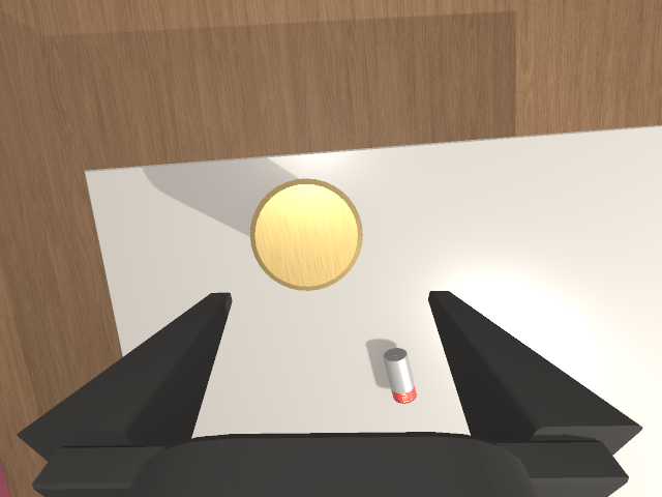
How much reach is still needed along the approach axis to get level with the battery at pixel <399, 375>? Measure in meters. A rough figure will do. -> About 0.10 m.
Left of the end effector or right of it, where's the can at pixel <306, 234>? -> Left.
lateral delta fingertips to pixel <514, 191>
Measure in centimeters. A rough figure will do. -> 20 cm right.
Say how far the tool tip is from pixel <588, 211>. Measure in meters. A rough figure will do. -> About 0.36 m.
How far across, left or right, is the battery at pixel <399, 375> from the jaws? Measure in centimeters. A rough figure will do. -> 7 cm right.
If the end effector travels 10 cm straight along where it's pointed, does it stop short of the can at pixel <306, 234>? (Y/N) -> N.
